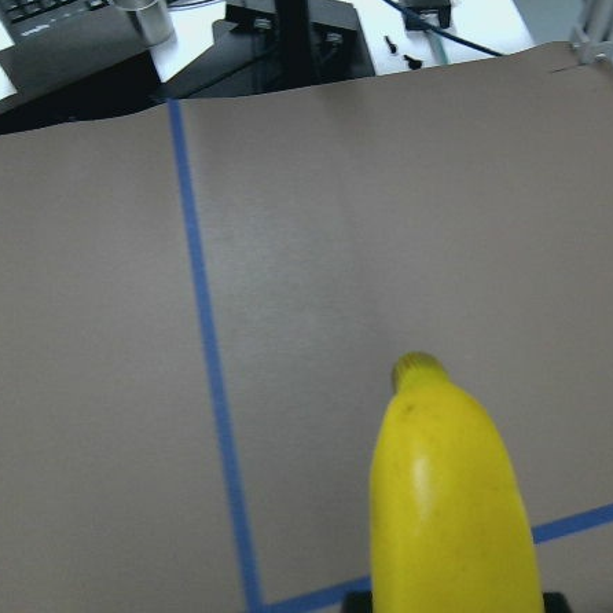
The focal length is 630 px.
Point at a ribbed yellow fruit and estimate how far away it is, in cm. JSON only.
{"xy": [451, 540], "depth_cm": 13.3}
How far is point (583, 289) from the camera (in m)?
0.481
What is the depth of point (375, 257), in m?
0.485
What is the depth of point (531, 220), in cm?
50.8
